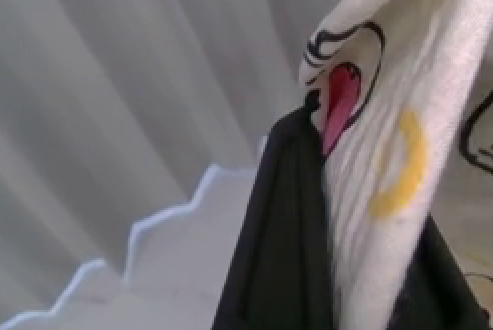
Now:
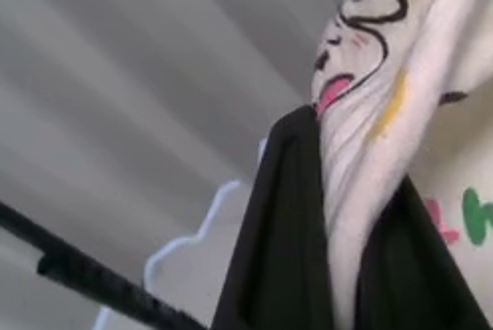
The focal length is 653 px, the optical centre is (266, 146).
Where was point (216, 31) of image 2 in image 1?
[107, 111]
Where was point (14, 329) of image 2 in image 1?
out of view
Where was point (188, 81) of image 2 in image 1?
[70, 155]
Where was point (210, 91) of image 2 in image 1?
[90, 168]
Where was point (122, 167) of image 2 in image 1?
out of view
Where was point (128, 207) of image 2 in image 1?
out of view
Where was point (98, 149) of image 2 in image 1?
out of view
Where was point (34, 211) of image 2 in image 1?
out of view
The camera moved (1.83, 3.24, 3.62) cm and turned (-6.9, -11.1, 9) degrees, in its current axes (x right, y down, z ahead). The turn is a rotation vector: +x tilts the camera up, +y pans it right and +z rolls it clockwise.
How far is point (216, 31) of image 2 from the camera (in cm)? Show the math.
In image 1: (107, 111)
Lens distortion: small
With the camera's turn undone = (107, 111) rotated by (6.9, 11.1, -9) degrees = (226, 49)
Disparity in y = 49 - 31 = 18 px
Pixels from centre = 49 - 146 = -97 px
Depth = (focal length * move down - pixels from centre * move ahead) / disparity = (653 * 3.24 - (-97) * 3.62) / 18 = (2115.72 - (-351.14)) / 18 = 2466.86 / 18 = 137.0 cm
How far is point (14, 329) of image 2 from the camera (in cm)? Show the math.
In image 1: out of view, so can't triangulate
Depth ≈ 146.5 cm
